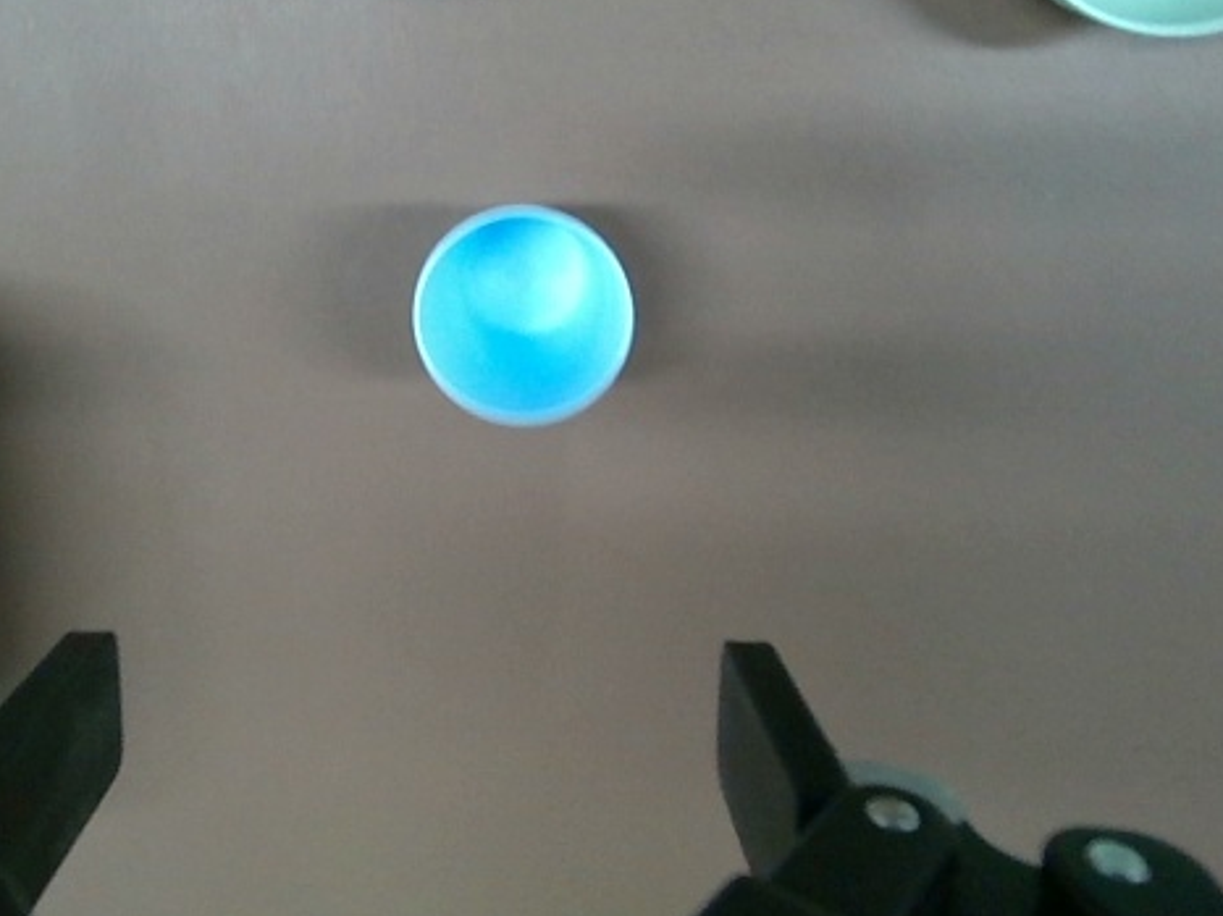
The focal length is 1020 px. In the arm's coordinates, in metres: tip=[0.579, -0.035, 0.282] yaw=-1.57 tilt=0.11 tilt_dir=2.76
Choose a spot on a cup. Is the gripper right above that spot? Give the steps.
Cup: at (520, 297)
Spot straight below the gripper: (487, 339)
Offset right in the picture ≈ 0.014 m
Offset up in the picture ≈ 0.015 m
Picture right, in the arm's axes = (cos(yaw), sin(yaw)) = (cos(-1.57), sin(-1.57)) = (0.001, -1.000)
Picture up, in the arm's axes = (-sin(yaw), cos(yaw)) = (1.000, 0.001)
Move = offset right × picture right + offset up × picture up = 0.014 × (0.001, -1.000) + 0.015 × (1.000, 0.001) = (0.015, -0.014) m
New position = tip + move = (0.579, -0.035) + (0.015, -0.014) = (0.594, -0.049) m
Distance to move = √(0.015² + (-0.014)²) = 0.021 m
Lined up (within 0.02 m)? 0.021 ≥ 0.02, so no
